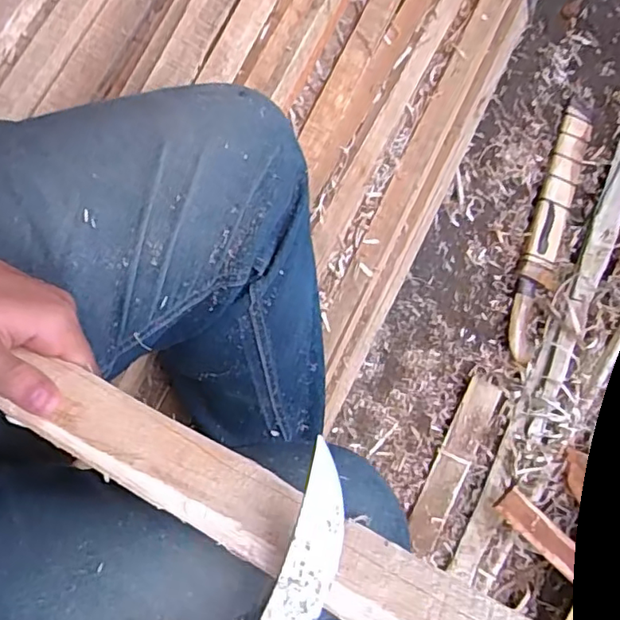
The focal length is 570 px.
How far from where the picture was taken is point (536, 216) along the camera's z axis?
3.261 feet

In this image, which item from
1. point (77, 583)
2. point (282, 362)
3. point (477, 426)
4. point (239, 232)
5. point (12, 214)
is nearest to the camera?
point (77, 583)

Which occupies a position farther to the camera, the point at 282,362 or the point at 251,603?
the point at 282,362

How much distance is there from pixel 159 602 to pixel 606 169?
1077mm

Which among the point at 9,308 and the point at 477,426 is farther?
the point at 477,426

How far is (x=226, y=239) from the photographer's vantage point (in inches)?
15.56

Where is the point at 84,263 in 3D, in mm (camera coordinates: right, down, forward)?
(-142, -29, 364)

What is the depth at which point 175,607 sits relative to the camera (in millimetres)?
260

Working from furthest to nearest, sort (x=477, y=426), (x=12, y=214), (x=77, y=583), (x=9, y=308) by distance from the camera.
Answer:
(x=477, y=426)
(x=12, y=214)
(x=9, y=308)
(x=77, y=583)

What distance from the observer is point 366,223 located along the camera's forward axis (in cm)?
72.5

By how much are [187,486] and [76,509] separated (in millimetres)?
69

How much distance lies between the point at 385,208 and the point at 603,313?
1.516ft

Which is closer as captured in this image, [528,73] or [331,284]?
[331,284]

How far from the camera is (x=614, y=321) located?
94.9cm

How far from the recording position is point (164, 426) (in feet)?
0.968

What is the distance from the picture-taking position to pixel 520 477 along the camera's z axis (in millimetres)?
880

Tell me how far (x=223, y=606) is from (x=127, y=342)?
0.643 ft

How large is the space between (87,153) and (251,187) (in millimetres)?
104

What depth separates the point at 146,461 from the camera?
0.898 feet

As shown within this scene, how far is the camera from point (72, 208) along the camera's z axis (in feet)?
1.177

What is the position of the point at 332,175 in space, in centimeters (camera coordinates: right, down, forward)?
(2.6, -15.5, 67.3)

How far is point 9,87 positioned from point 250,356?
336mm

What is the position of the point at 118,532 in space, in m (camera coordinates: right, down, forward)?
(-0.094, 0.110, 0.278)
